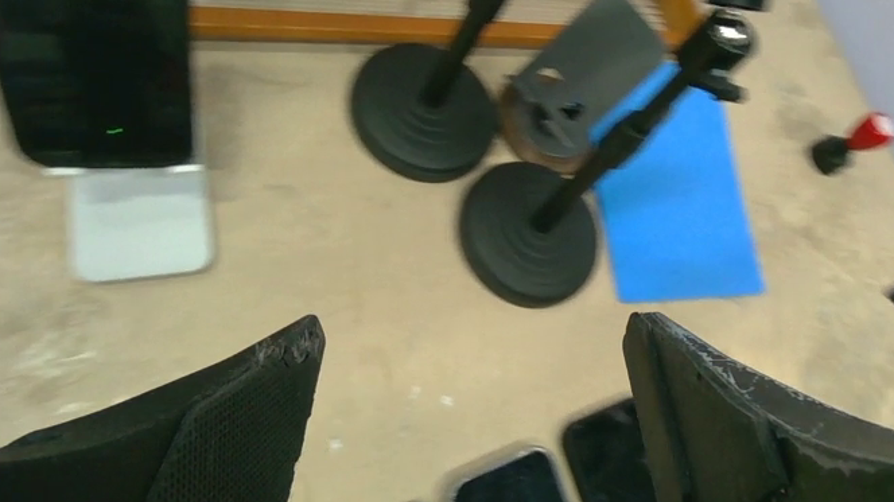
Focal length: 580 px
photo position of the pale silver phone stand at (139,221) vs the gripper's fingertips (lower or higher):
higher
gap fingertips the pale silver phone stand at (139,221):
267 millimetres
